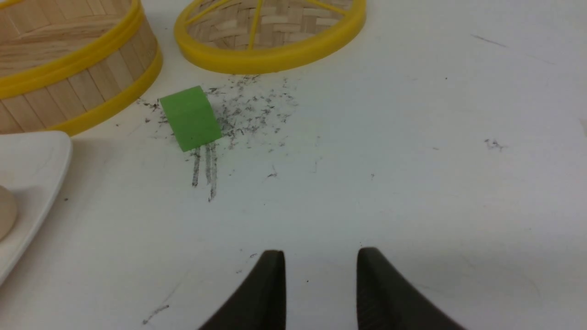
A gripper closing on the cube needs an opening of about 4 cm.
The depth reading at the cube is 32 cm.
